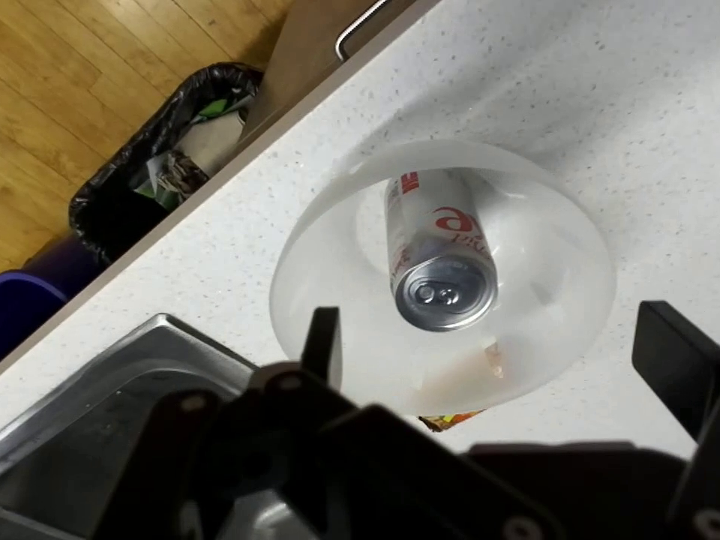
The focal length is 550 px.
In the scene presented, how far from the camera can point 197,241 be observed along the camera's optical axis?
15.51 inches

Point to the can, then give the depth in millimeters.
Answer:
(441, 233), 279 millimeters

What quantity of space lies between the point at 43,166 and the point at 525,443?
4.139 feet

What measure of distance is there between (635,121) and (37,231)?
148.6 centimetres

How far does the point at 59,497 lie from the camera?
70.7 cm

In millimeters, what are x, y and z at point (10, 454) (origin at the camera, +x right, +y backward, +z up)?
(-352, -571, -187)

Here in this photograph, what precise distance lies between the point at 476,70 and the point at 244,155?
0.158 metres

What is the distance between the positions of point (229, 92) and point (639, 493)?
72.5 cm

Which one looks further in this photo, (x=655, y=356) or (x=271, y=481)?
(x=655, y=356)

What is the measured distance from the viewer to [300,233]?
28.2 cm

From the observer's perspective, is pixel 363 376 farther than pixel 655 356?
Yes

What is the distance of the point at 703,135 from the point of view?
34.1 centimetres

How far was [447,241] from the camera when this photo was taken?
273mm

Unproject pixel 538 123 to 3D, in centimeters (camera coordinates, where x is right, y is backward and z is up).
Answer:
(11.0, -33.6, 9.1)

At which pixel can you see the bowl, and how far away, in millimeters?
[564,263], 351 millimeters

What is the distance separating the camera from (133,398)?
2.342ft

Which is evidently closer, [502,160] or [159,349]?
[502,160]

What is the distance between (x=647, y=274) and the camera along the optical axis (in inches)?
16.27

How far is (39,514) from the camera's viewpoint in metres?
0.687
